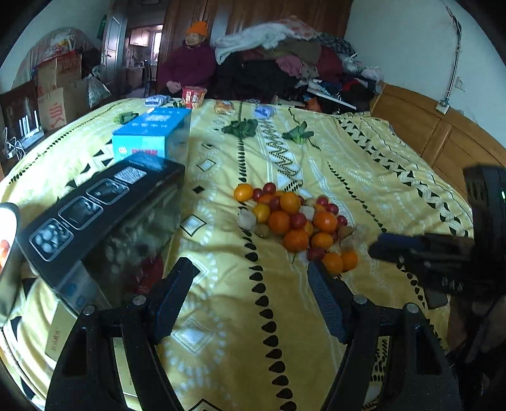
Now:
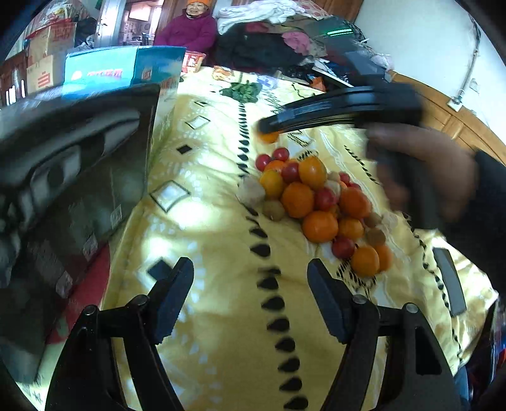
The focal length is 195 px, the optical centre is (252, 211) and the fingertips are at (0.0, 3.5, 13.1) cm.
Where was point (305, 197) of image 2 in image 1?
[284, 221]
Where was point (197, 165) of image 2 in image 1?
[209, 202]
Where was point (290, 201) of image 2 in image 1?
[273, 224]
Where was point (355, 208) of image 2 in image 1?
[327, 225]
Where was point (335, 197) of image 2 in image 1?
[307, 219]
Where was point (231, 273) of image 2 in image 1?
[233, 271]
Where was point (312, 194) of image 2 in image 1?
[288, 218]
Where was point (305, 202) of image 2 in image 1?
[284, 224]
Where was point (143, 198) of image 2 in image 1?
[176, 228]
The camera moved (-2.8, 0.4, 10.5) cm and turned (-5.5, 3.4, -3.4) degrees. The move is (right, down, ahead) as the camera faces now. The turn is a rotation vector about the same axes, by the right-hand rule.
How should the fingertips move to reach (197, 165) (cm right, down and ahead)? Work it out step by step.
In image 1: (209, 202)
Lens distortion: too large to triangulate
Depth ≈ 23.7 cm
Right of the camera ≈ -7.0 cm
Down from the camera ≈ -5.9 cm
Offset = (right, down, depth) - fingertips = (-7.0, -5.9, 23.7) - (0.0, 3.5, 13.1) = (-7.0, -9.4, 10.6) cm
Between the fingers? no
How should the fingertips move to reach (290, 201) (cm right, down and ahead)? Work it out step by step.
In image 1: (273, 224)
Lens distortion: small
With the camera's turn undone = (273, 224) rotated by (5.5, -3.4, 3.4) degrees = (261, 206)
Disparity in x = 261 - 290 = -29 px
Pixels from centre = 261 - 252 = 9 px
Depth = (focal length * move right - pixels from centre * move ahead) / disparity = (195 * (-2.8) - 9 * 10.5) / (-29) = (-546 - 94.5) / (-29) = -640.5 / (-29) = 22.1 cm
Right of the camera = (x - centre x) * depth / focal length = (290 - 252) * 22.1 / 195 = 4.3 cm
Down from the camera = (y - centre y) * depth / focal length = (201 - 211) * 22.1 / 195 = -1.1 cm
Offset = (right, down, depth) - fingertips = (4.3, -1.1, 22.1) - (0.0, 3.5, 13.1) = (4.3, -4.6, 9.0) cm
Between the fingers? no
